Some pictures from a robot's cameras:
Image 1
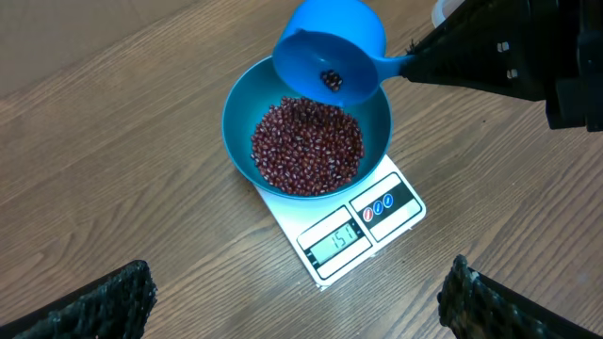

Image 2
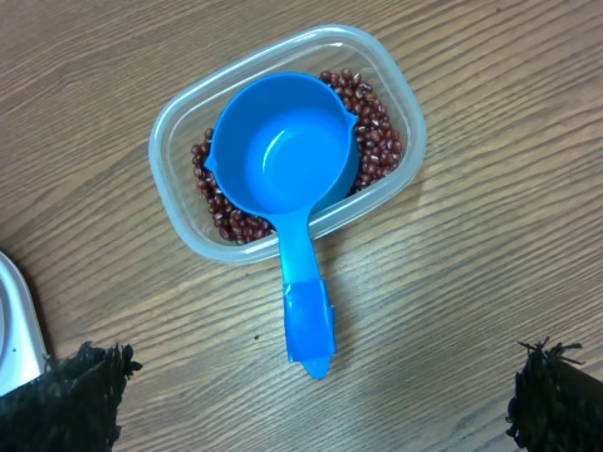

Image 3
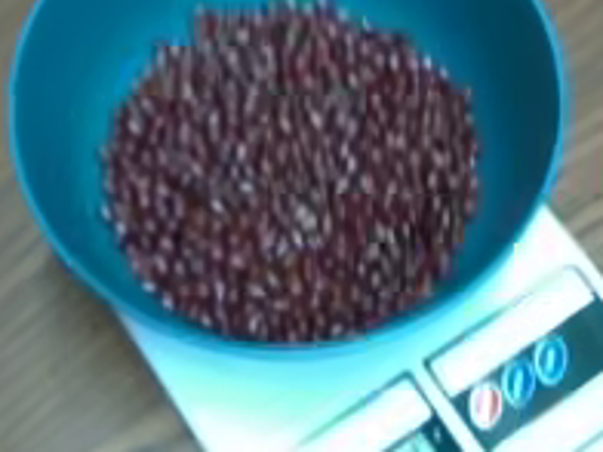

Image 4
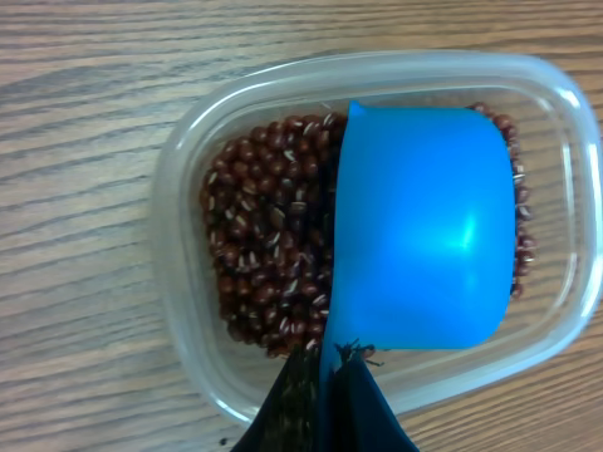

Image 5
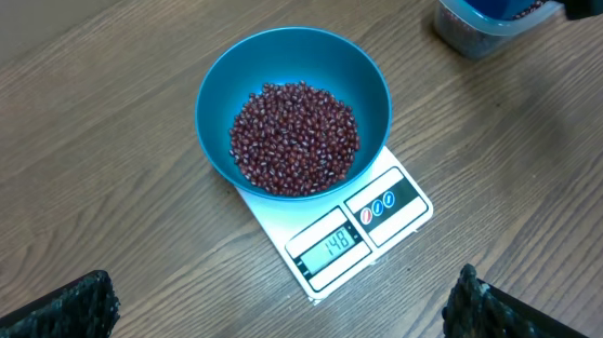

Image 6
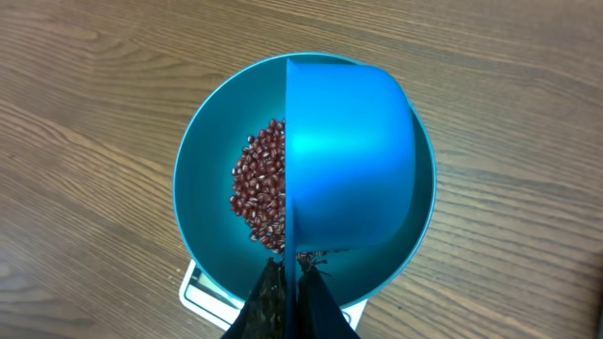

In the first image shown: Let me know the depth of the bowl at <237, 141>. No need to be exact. 32 cm.
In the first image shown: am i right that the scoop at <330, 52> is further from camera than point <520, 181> No.
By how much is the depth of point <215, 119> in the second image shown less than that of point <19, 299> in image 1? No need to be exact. 7 cm.
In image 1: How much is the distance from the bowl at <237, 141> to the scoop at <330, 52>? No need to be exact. 14 cm.
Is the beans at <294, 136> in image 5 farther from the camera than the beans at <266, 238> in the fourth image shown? Yes.
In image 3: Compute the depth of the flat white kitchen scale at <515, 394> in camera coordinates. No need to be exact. 35 cm.
